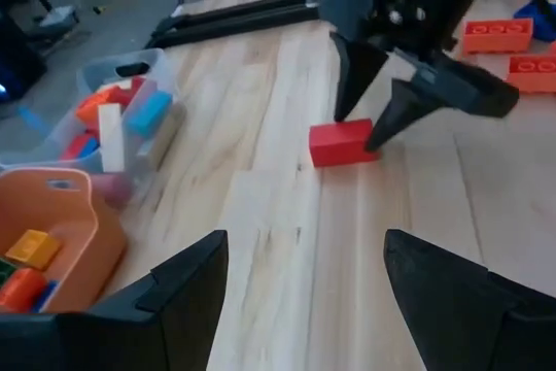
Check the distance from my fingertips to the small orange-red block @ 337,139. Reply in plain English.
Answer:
Roughly 21.6 cm.
